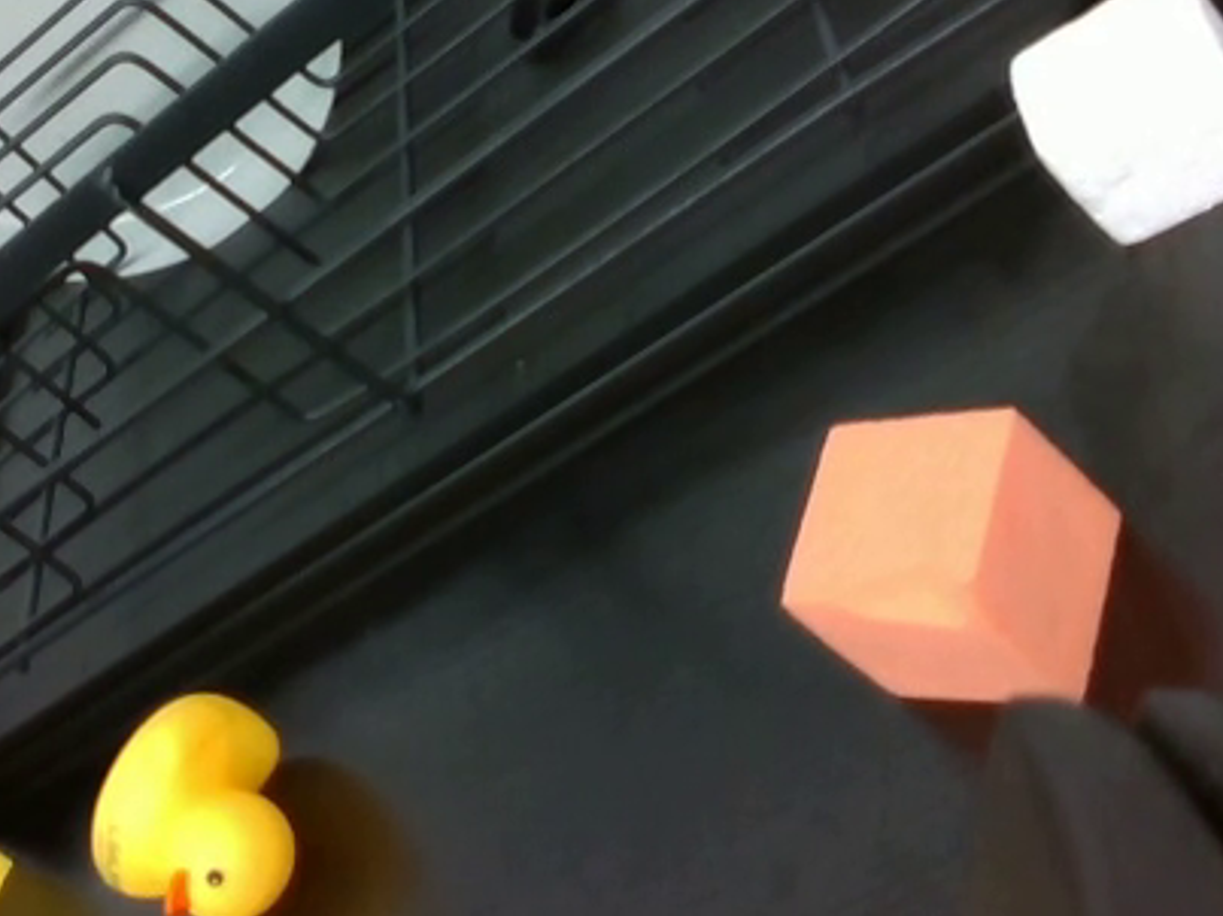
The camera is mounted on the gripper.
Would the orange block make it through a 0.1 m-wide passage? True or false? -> True.
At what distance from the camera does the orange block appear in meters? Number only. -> 0.311
